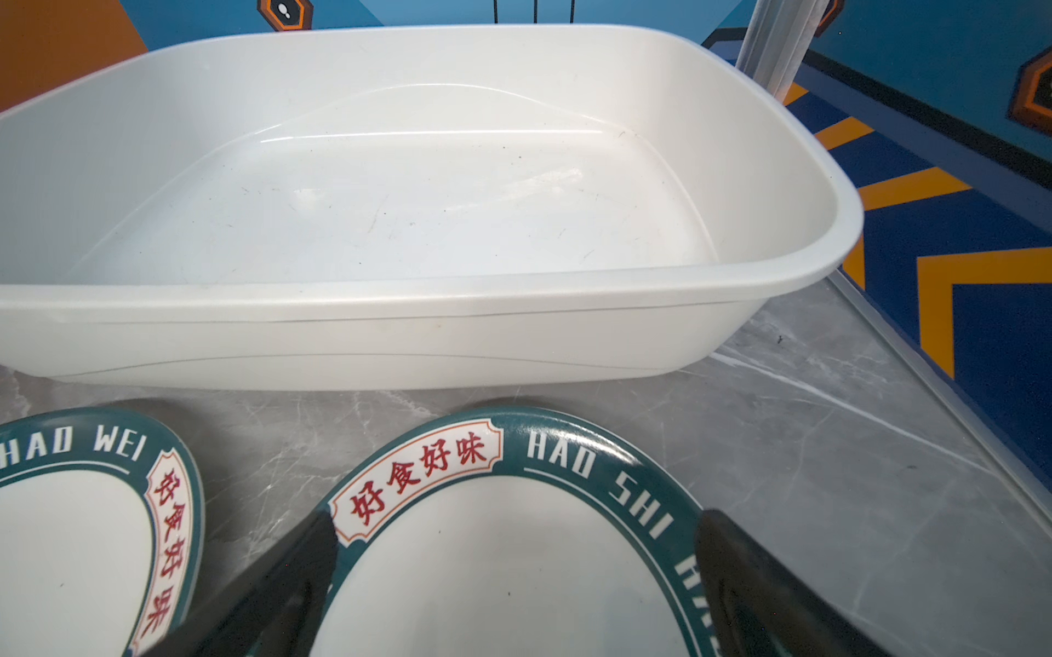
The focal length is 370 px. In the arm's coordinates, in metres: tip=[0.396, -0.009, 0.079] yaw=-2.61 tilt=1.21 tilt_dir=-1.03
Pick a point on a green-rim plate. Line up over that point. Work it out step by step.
Green-rim plate: pixel (513, 574)
Going straight down, the gripper lands at: (515, 583)
Error right in the picture ≈ -0.001 m
Error up in the picture ≈ 0.003 m
Picture right, in the arm's axes = (cos(yaw), sin(yaw)) = (cos(-2.61), sin(-2.61)) = (-0.862, -0.507)
Picture up, in the arm's axes = (-sin(yaw), cos(yaw)) = (0.507, -0.862)
Move = error right × picture right + error up × picture up = -0.001 × (-0.862, -0.507) + 0.003 × (0.507, -0.862) = (0.002, -0.002) m
Goal = tip + move = (0.396, -0.009) + (0.002, -0.002) = (0.398, -0.011) m
Distance to move = √(0.002² + (-0.002)²) = 0.003 m
Lined up to begin with (within 0.02 m)? 0.003 < 0.02, so yes
